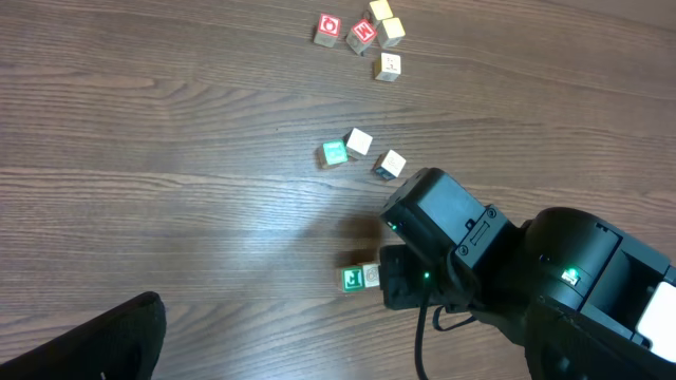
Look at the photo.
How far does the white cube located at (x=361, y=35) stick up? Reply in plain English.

The white cube located at (x=361, y=35) rises 1.3 inches from the table.

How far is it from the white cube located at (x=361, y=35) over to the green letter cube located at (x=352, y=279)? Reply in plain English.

Straight-line distance, the white cube located at (x=361, y=35) to the green letter cube located at (x=352, y=279): 13.6 inches.

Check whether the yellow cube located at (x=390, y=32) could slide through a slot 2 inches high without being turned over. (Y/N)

Y

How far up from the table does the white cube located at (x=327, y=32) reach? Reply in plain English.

In this pose, the height of the white cube located at (x=327, y=32) is 1.2 inches.

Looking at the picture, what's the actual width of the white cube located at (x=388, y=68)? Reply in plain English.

Edge to edge, the white cube located at (x=388, y=68) spans 1.5 inches.

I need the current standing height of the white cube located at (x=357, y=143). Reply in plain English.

In this pose, the height of the white cube located at (x=357, y=143) is 1.2 inches.

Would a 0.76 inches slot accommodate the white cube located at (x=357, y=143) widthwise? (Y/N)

N

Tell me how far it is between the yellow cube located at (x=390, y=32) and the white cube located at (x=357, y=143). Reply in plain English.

The distance from the yellow cube located at (x=390, y=32) to the white cube located at (x=357, y=143) is 7.3 inches.

